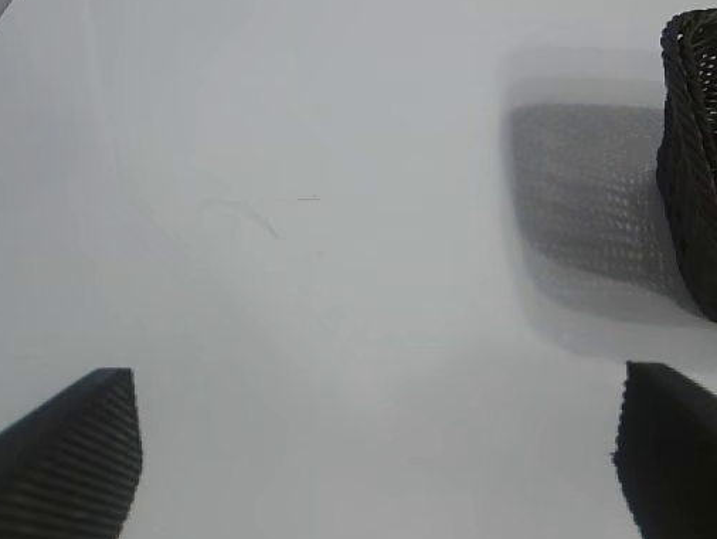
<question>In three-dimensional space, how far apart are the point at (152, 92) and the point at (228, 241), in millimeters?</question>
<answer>about 144 mm</answer>
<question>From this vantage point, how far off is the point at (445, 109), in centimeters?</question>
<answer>about 50.7 cm</answer>
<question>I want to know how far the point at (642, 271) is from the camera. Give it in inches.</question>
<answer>about 16.9 in</answer>
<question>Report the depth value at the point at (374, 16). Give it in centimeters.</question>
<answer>about 56.5 cm</answer>
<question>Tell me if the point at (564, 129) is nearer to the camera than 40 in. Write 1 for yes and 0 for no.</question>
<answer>1</answer>
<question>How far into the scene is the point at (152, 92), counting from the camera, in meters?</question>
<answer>about 0.505 m</answer>
